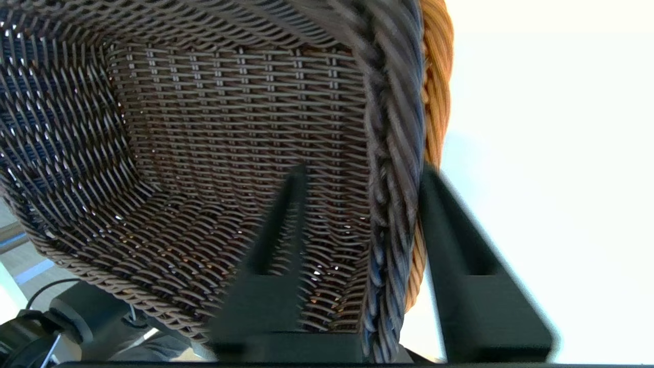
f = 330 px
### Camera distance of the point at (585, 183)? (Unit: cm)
29.7 cm

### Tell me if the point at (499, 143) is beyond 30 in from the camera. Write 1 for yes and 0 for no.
0

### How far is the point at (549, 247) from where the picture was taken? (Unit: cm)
32.7 cm

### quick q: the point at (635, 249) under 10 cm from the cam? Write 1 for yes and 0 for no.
0

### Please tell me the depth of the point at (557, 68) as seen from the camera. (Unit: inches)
10.8 in

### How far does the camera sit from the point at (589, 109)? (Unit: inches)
10.8 in

